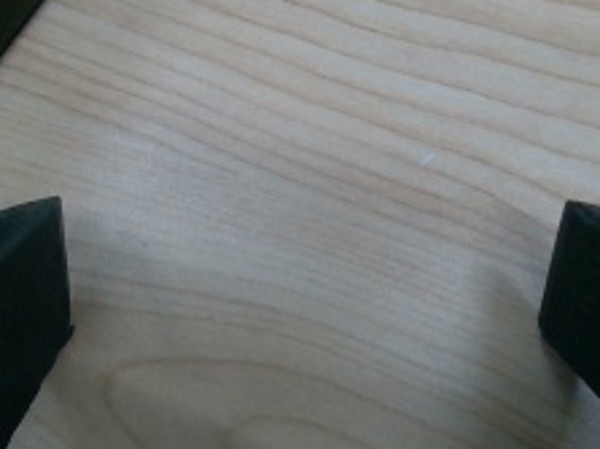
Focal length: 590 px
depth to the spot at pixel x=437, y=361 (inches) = 4.0
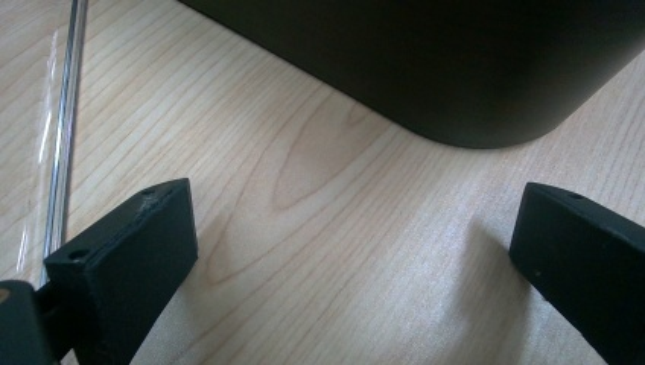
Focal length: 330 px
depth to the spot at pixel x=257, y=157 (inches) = 4.3
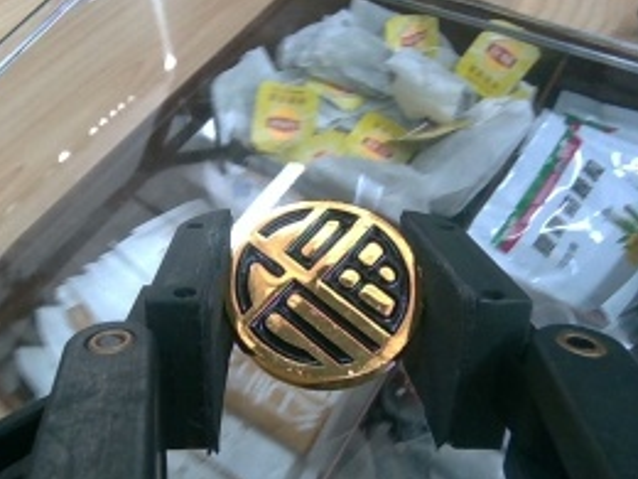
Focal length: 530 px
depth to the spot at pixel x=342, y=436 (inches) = 6.6
